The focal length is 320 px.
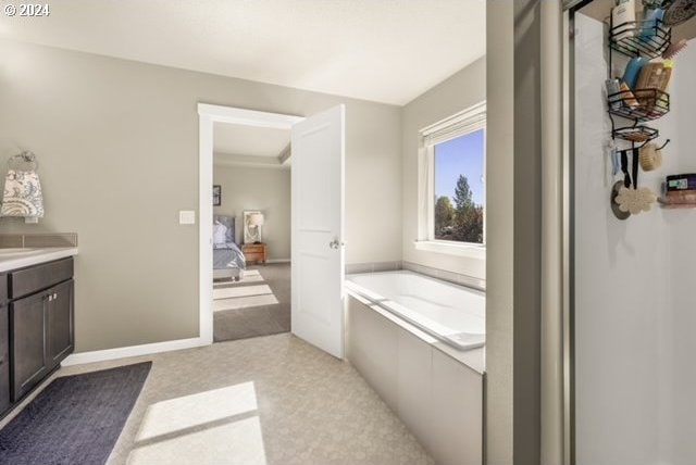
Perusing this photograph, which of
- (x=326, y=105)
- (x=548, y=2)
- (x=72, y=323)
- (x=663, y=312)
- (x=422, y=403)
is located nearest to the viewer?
(x=548, y=2)

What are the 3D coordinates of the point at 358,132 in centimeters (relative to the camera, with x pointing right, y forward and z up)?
(11, 333, 105)

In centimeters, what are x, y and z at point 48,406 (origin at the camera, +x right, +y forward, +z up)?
(-175, 186, -102)

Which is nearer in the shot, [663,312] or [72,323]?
[663,312]

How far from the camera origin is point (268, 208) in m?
8.07

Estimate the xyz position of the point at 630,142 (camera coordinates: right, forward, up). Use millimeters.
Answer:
(875, 987, 278)

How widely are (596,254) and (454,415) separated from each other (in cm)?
85

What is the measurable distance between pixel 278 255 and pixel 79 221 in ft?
18.8

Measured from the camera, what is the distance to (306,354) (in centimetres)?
261

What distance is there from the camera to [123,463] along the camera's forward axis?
1.43 metres

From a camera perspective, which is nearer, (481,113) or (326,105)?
(481,113)

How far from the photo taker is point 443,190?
123 inches

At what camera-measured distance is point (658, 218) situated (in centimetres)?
104

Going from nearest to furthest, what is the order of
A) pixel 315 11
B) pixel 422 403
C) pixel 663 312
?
pixel 663 312, pixel 422 403, pixel 315 11

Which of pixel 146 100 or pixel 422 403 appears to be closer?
pixel 422 403

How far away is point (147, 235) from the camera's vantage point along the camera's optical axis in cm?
264

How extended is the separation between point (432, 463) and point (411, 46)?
8.49ft

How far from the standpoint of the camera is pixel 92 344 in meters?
2.51

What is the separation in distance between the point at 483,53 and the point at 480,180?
0.97 meters

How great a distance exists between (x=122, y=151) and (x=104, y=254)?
0.84 m

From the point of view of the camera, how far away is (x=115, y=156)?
2545 mm

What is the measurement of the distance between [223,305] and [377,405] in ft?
9.10

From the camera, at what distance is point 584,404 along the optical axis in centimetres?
94
